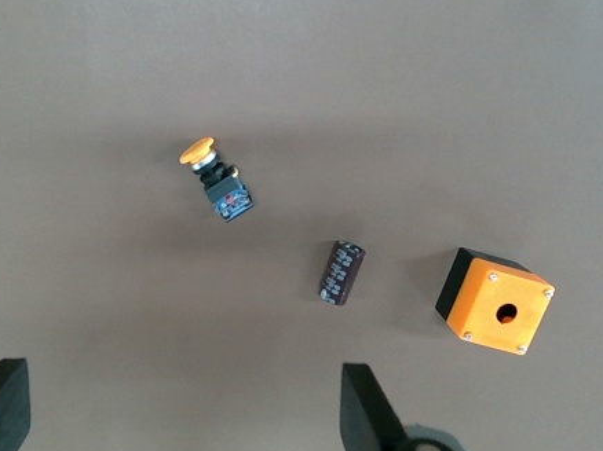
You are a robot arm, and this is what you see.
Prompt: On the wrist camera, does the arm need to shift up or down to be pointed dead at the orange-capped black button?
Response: Up

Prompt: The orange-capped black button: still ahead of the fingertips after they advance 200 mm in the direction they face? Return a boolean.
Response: True

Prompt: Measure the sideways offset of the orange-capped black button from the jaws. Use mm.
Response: Right by 9 mm

